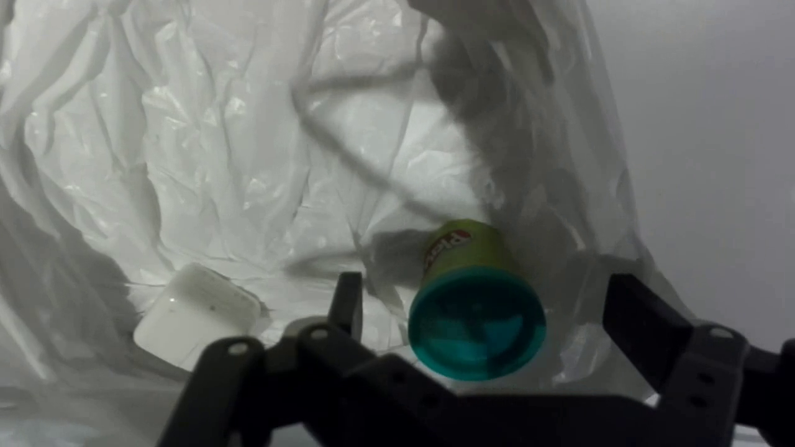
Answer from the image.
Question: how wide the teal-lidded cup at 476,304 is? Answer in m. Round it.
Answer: Somewhere near 0.05 metres.

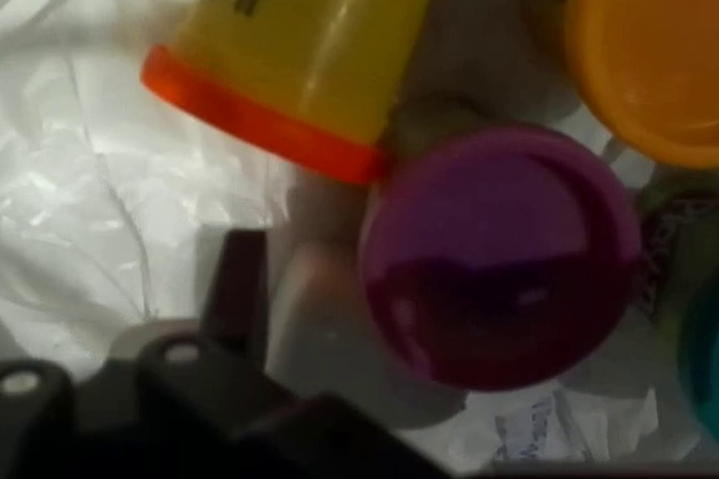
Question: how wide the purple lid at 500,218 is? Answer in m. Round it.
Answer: Somewhere near 0.05 metres.

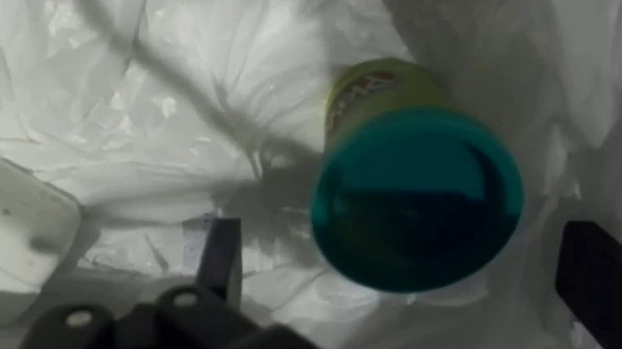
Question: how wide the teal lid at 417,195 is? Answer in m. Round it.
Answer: Somewhere near 0.05 metres.

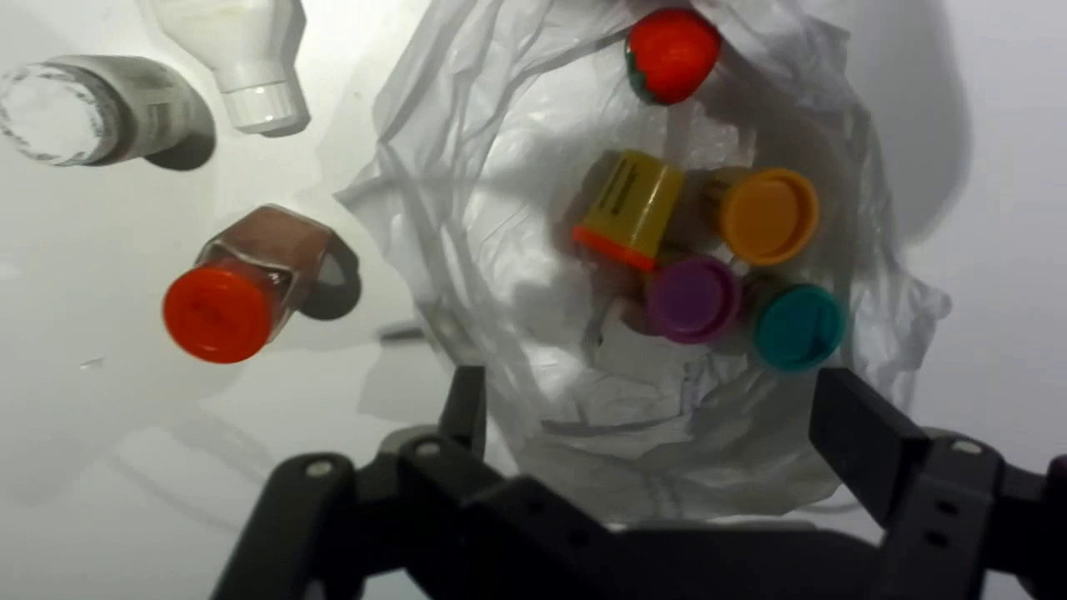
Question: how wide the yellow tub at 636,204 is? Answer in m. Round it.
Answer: Somewhere near 0.04 metres.

